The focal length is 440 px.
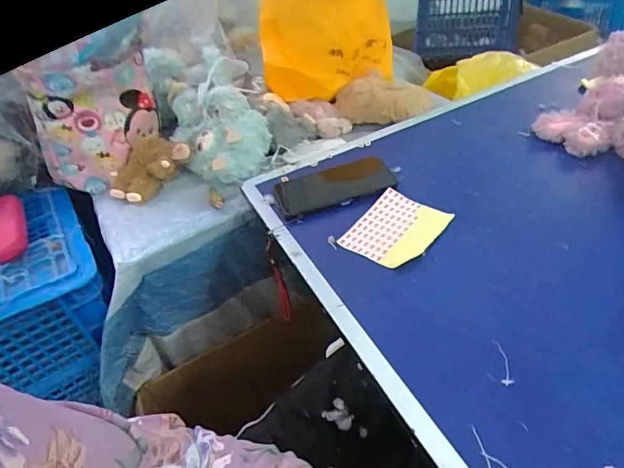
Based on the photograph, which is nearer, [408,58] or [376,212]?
[376,212]

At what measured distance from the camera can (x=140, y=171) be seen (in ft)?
2.265

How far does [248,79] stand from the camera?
77.5 centimetres

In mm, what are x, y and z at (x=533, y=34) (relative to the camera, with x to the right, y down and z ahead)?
(874, -789, 1688)

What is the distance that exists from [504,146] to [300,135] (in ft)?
1.055

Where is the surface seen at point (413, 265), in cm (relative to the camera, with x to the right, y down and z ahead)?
(11.6, 3.5, 49.6)

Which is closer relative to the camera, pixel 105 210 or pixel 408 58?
pixel 105 210

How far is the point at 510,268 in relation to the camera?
459mm

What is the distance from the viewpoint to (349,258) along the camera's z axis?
52.8 cm

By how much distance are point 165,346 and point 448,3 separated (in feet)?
4.628

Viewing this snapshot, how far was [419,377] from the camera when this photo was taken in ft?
1.311

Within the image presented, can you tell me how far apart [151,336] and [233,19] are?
2.251 feet

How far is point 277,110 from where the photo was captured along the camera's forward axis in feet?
2.397

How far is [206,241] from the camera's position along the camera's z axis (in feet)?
2.116

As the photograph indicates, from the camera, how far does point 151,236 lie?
0.640 m

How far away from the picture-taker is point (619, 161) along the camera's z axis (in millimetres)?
587

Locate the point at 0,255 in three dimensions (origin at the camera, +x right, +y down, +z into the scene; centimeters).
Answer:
(-41.3, 2.8, 62.2)

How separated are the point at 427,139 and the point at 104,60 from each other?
1.588 feet

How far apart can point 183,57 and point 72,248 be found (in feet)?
1.379

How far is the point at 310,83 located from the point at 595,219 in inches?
19.35

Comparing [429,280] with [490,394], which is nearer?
[490,394]

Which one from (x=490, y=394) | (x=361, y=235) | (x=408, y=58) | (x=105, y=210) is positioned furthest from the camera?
(x=408, y=58)

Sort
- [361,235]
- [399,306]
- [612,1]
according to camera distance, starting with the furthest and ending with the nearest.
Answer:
[612,1], [361,235], [399,306]
